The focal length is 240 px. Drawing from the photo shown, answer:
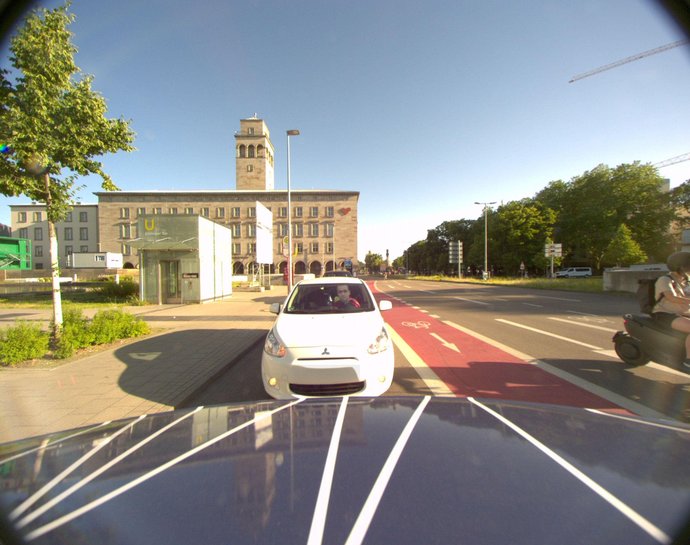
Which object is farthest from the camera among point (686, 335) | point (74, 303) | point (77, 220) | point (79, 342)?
point (77, 220)

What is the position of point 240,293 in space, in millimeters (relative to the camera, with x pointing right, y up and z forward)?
(-7824, -1369, 17938)

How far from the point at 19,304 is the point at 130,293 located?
3915 millimetres

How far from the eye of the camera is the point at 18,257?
154ft

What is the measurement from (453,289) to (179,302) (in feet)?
59.8

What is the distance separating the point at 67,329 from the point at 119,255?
55.4m

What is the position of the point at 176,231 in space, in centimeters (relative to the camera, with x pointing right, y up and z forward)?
(-788, 200, 1122)

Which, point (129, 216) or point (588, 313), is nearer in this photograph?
point (588, 313)

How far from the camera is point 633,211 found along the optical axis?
53138mm

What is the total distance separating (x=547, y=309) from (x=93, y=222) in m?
85.5

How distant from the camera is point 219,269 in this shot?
13.3 metres

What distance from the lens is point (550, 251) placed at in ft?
102

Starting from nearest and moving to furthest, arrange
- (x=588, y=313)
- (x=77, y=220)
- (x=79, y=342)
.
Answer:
(x=79, y=342) → (x=588, y=313) → (x=77, y=220)

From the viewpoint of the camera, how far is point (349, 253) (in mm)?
56084

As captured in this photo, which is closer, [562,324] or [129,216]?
[562,324]

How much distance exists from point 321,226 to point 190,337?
51.5m

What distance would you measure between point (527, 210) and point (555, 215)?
5.76 metres

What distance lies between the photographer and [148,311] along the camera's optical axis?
10.3 meters

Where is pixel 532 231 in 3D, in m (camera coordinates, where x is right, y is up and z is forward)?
(43.28, 10.23, 56.32)

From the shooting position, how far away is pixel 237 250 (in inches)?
2218

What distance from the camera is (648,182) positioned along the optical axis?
51.4 m

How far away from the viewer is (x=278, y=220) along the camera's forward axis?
55.7 meters

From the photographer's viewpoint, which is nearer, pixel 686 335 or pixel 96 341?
pixel 686 335
